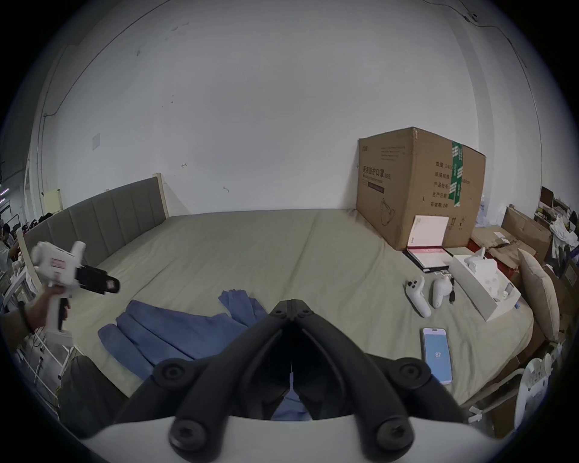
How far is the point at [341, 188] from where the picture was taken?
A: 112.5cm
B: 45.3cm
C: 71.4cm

A

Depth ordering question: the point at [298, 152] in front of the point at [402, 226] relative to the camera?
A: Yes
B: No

B

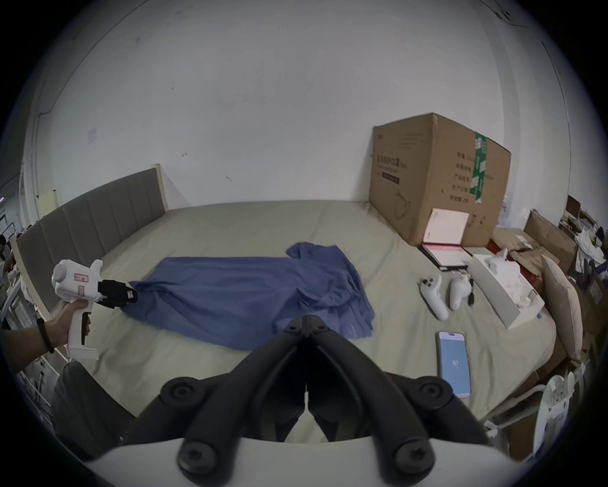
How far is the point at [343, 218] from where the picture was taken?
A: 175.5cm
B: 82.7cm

B

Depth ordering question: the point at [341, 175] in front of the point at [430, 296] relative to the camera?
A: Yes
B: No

B

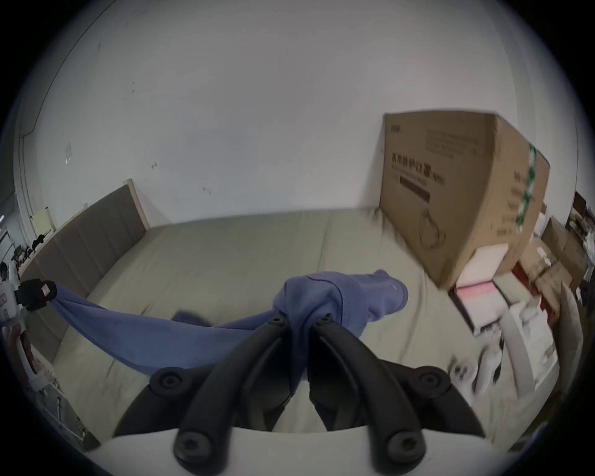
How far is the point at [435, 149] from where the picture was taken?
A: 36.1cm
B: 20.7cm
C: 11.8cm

A

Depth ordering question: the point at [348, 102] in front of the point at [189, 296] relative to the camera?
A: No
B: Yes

A

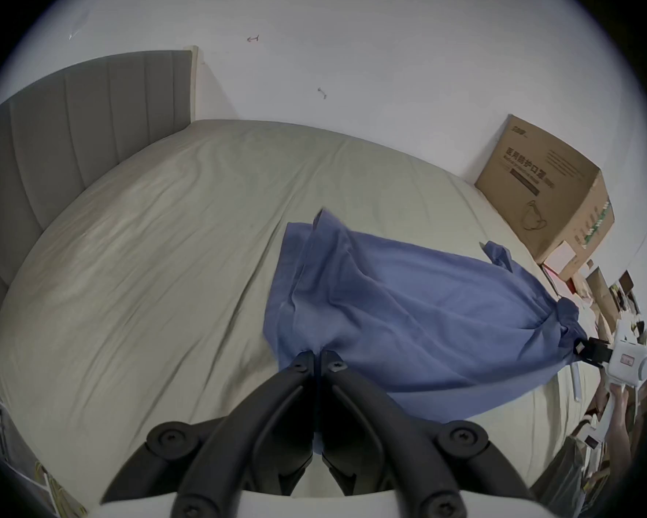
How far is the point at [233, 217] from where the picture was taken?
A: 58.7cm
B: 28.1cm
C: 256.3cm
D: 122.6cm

B

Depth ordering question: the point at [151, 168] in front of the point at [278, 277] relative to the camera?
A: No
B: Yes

A

